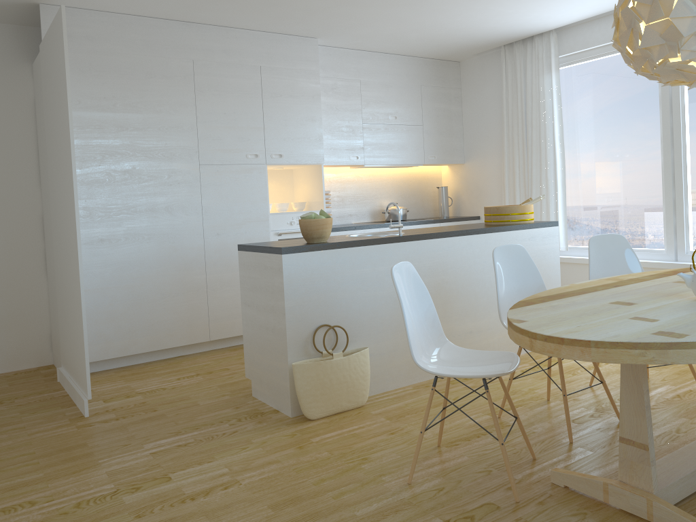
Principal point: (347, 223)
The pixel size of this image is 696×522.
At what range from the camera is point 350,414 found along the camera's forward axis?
11.0ft

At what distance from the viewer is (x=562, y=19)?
5.35 metres

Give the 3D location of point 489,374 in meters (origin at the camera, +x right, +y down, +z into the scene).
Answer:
(0.56, 0.59, 2.37)

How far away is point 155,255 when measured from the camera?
4.71m

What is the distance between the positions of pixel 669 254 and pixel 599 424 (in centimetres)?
259

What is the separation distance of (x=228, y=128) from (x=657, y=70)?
11.3 feet

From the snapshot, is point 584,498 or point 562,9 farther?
point 562,9

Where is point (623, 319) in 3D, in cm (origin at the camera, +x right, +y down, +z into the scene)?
(94, 33, 206)

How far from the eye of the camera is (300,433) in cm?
310

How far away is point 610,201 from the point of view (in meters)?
5.49

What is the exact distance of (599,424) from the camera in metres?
3.02

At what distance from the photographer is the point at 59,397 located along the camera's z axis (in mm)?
3939

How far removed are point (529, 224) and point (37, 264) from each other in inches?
152

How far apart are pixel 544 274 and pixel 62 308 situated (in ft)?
11.4

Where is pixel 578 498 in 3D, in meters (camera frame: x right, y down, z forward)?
(0.88, 1.05, 2.30)

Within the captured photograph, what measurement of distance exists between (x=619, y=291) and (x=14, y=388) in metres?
3.96

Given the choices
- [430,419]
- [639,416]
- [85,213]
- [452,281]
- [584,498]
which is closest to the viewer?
[639,416]

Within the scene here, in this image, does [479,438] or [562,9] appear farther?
[562,9]

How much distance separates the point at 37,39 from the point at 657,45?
4.48 m

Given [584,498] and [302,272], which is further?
[302,272]

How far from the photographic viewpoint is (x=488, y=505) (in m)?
2.29

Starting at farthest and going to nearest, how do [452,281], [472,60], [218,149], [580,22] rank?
[472,60]
[580,22]
[218,149]
[452,281]

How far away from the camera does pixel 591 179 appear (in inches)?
222
